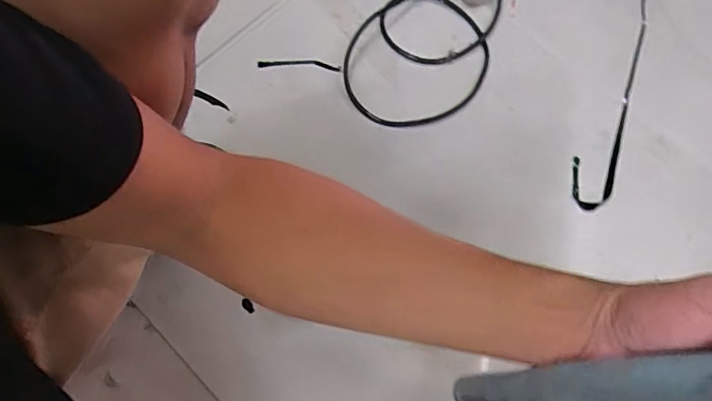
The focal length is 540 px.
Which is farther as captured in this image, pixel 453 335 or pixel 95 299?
pixel 95 299

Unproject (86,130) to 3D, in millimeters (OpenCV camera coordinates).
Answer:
(-118, -30, 233)

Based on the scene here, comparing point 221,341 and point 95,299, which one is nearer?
point 95,299

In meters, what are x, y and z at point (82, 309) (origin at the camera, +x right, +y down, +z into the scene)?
(-0.195, 0.078, 0.381)

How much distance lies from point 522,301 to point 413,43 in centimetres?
52.2

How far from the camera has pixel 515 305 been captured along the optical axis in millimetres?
280

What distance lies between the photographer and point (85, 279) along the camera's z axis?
367 millimetres

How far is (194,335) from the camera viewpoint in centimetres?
60.2

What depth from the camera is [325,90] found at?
0.71m

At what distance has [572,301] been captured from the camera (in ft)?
0.91

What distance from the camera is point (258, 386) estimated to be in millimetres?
582

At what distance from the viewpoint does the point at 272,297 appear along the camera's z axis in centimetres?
30.8

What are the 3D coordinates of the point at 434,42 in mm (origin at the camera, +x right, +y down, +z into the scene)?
(106, -215, 730)

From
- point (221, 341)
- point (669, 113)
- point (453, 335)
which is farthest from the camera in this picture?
point (669, 113)

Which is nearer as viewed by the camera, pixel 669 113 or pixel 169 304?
pixel 169 304

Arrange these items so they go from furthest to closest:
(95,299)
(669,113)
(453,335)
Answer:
(669,113) > (95,299) > (453,335)

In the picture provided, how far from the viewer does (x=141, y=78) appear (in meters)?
0.28

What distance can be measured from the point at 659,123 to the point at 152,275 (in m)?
0.66

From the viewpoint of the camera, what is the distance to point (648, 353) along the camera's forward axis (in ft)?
0.80

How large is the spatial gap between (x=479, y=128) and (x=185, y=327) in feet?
1.42

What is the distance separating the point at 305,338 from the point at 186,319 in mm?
138

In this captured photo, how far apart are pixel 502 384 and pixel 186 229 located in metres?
0.21

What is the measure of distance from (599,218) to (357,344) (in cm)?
32.5
